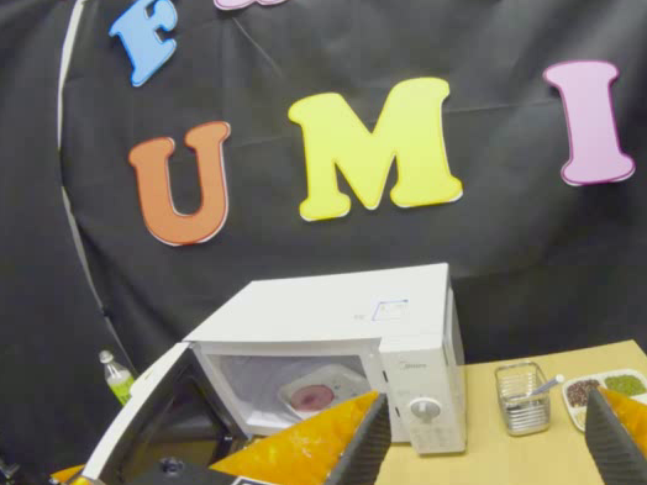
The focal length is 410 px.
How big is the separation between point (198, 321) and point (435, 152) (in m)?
0.703

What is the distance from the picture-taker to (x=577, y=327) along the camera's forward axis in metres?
0.743

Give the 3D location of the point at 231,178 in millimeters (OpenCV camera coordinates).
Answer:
(-212, -155, 856)

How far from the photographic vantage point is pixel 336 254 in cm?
87.6

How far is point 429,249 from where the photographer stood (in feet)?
2.654

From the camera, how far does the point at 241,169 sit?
85.5 centimetres

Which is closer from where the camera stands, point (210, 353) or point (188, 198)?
point (210, 353)

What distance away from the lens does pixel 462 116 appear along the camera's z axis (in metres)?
0.724

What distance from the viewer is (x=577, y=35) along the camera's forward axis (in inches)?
22.80

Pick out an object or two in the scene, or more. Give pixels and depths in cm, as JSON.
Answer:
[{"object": "plate", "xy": [316, 394], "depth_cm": 66.8}]

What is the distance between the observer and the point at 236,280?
35.54 inches

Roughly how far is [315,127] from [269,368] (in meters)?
0.550

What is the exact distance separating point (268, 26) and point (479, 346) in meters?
0.970

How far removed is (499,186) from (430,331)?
42.3 cm

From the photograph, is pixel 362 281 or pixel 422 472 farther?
pixel 362 281

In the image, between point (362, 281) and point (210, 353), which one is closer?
point (210, 353)

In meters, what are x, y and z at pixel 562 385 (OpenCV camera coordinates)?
(0.411, 0.305, 0.574)

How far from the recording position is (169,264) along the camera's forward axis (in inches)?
35.06
